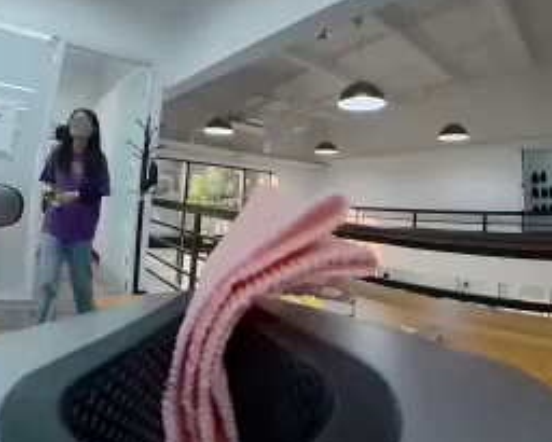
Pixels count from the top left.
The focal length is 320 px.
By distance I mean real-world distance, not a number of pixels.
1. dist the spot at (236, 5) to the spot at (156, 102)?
1.23 metres
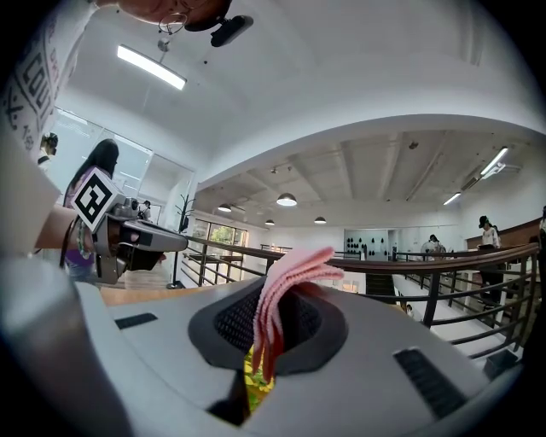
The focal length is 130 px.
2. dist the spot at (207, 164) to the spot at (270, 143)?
1.69 metres
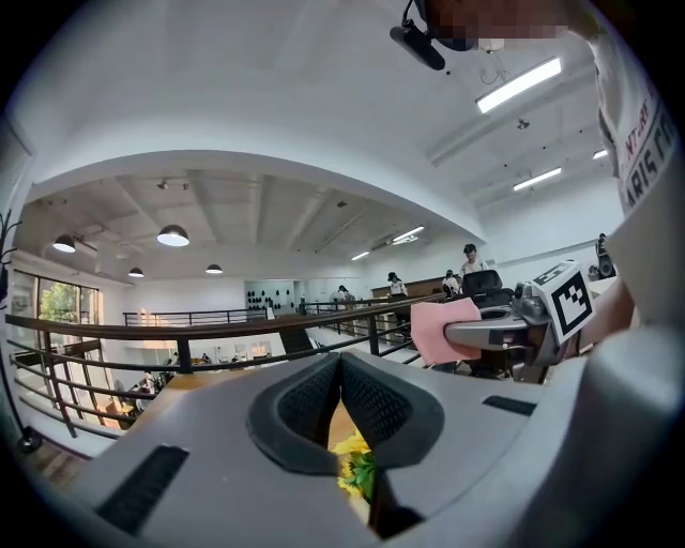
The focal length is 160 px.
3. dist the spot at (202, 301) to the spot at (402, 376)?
6.28 metres
